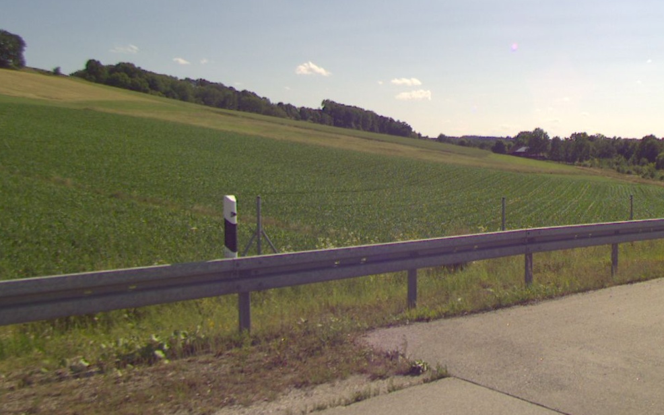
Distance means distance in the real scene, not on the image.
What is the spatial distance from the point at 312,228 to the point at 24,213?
19.6 metres

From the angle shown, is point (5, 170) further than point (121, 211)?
Yes

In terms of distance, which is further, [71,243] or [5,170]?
[5,170]

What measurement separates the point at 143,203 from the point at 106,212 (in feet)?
19.2

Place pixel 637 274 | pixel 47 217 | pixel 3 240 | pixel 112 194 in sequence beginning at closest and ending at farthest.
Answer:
pixel 637 274, pixel 3 240, pixel 47 217, pixel 112 194

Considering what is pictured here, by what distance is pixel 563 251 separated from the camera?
34.5 ft

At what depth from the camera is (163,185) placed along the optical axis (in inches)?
2713

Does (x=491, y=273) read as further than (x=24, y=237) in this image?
No

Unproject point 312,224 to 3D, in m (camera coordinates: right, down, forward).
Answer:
(-1.40, 1.25, 55.19)

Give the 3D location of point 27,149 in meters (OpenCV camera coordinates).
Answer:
(-34.78, -6.68, 83.49)

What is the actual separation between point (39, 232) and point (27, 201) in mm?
10472

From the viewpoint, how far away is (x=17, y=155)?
252ft

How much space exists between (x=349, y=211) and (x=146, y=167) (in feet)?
92.0

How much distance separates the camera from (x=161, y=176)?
76908 millimetres

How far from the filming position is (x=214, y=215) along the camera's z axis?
2080 inches

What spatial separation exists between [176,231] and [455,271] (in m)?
38.6

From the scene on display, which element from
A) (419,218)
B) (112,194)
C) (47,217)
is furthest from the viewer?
(419,218)

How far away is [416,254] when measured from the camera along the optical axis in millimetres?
7336

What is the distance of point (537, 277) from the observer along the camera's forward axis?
9.23 metres

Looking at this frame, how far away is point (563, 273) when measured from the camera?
8929 mm

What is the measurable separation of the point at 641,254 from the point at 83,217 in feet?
135

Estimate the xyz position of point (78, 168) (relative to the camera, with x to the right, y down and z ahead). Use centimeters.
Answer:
(-2588, -399, 7393)

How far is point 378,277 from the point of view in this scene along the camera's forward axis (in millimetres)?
9760
